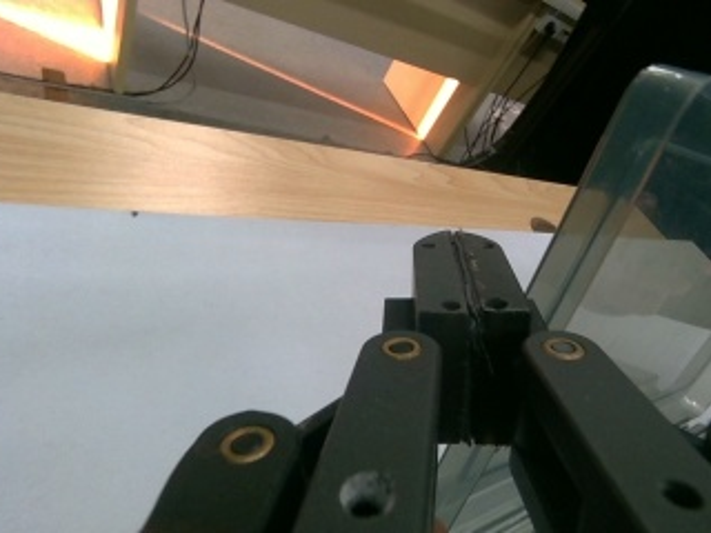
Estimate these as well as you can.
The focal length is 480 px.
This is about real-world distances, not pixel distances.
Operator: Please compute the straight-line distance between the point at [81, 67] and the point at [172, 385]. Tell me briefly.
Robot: That's roughly 1.57 metres.
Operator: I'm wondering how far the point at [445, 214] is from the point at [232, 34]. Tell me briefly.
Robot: Looks like 1.86 metres.
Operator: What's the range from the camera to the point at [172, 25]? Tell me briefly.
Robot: Around 1.72 metres.
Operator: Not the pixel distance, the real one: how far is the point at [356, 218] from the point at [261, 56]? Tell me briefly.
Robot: About 1.80 metres.
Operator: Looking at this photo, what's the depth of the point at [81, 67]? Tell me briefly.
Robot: Maybe 1.44 metres.
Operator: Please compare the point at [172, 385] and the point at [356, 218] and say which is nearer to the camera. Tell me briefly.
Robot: Pretty sure it's the point at [172, 385].
